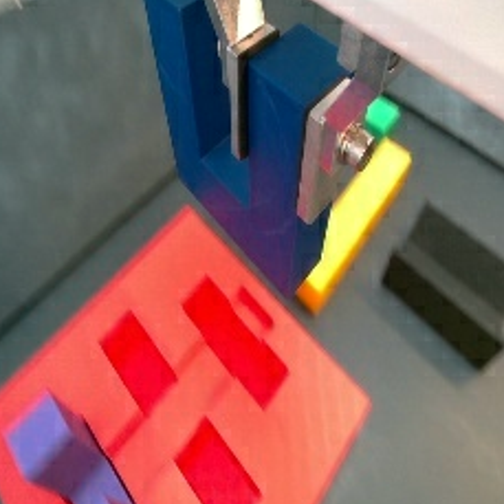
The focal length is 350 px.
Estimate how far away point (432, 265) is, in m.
0.399
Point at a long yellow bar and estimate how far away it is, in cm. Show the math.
Position in the image: (357, 212)
Endpoints: (300, 298), (399, 148)
Span in the image = √((399 - 300)² + (298 - 148)²) = 180 px
Actual span ≈ 20.2 cm
Distance = focal length × actual span / span in the image = 350 × 20.2 / 180 = 39.3 cm
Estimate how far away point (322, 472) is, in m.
0.258
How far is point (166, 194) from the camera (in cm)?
45.6
